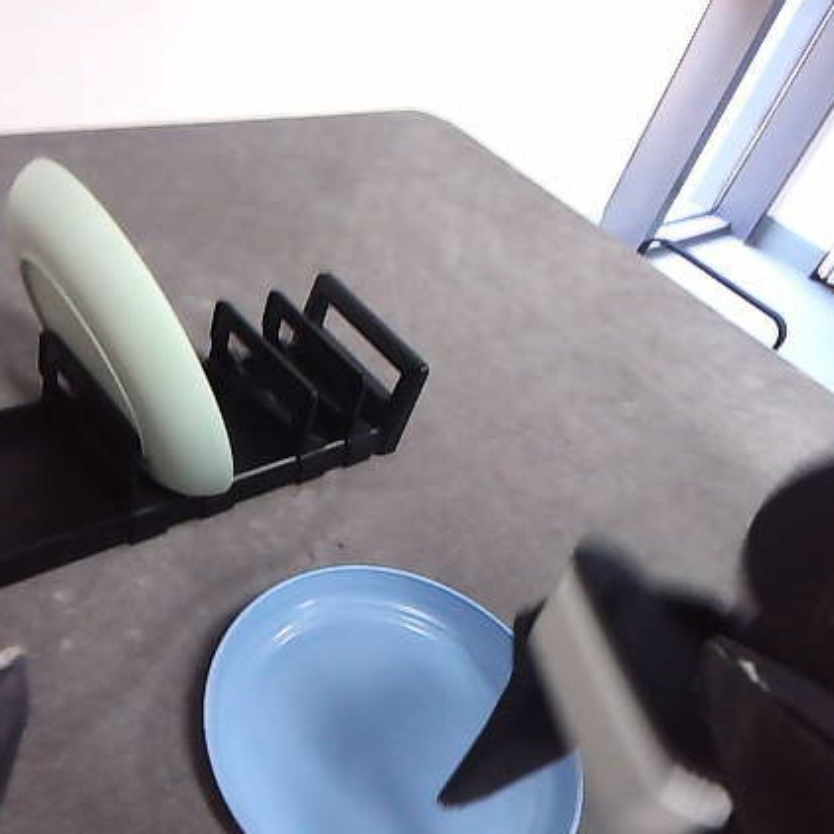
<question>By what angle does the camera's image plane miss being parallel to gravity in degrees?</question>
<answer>36</answer>
